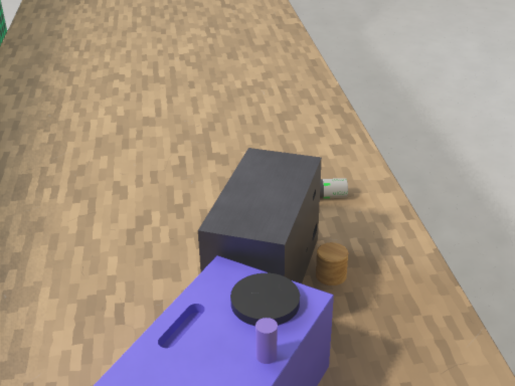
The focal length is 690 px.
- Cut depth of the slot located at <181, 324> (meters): 0.009 meters
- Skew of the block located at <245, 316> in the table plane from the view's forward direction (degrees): 29°
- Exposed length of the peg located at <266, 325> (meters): 0.027 meters
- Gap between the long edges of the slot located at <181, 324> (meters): 0.013 meters
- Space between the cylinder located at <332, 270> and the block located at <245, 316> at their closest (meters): 0.087 meters
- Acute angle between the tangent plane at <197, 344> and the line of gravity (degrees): 90°
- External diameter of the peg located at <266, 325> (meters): 0.014 meters
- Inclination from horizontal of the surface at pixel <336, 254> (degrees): 1°
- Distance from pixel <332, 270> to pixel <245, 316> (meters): 0.157 meters
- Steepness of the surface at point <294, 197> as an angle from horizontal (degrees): 0°
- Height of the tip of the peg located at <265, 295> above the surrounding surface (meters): 0.007 meters
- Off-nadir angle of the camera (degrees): 57°
